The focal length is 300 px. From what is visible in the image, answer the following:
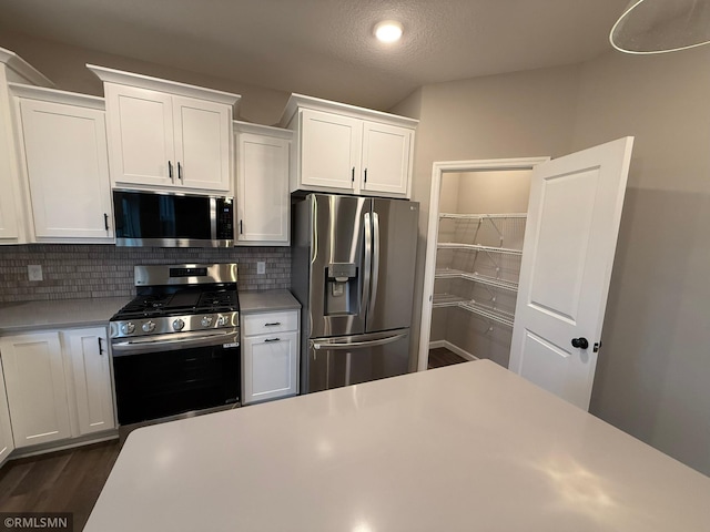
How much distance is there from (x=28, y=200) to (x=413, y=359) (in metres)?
2.96

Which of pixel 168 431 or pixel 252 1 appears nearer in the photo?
pixel 168 431

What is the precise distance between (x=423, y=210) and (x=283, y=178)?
1178mm

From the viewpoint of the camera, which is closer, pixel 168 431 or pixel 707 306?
pixel 168 431

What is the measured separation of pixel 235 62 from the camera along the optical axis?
7.22 ft

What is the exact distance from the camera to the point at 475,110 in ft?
7.72

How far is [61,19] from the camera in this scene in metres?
1.78

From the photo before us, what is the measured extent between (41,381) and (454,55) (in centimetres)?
327

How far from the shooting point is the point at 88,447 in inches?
77.7

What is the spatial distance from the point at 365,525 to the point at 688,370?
1.92 metres

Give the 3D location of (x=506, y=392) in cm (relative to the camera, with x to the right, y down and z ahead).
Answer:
(55, 46, 108)

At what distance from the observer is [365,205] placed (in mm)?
2127

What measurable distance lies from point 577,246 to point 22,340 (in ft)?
10.3

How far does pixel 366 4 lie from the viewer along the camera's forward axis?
159 centimetres

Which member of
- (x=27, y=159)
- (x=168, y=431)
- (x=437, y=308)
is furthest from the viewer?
(x=437, y=308)

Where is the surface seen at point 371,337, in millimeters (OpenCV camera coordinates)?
(124, 552, 2324)

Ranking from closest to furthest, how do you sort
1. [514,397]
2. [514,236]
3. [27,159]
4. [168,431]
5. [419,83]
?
1. [168,431]
2. [514,397]
3. [27,159]
4. [419,83]
5. [514,236]

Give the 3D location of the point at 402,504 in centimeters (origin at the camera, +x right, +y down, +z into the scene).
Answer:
(10, 50, 63)

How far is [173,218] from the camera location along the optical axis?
2.07m

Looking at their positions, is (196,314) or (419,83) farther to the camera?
(419,83)

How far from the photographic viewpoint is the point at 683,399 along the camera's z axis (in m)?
1.55

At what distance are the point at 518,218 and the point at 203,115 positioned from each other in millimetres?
2794

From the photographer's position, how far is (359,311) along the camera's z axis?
88.2 inches
